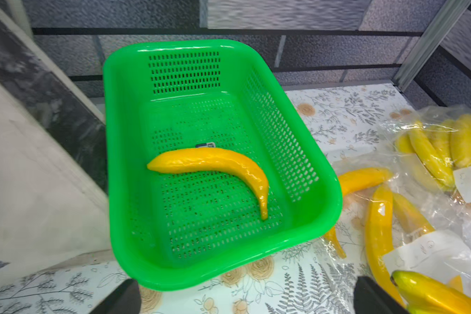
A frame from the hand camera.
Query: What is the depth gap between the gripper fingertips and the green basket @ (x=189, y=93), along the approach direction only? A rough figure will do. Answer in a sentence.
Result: Along the tool axis, the green basket sits beyond the tool tip by 41 centimeters.
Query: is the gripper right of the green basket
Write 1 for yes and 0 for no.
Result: 1
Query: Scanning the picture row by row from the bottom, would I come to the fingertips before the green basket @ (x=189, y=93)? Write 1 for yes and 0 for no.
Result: 1.
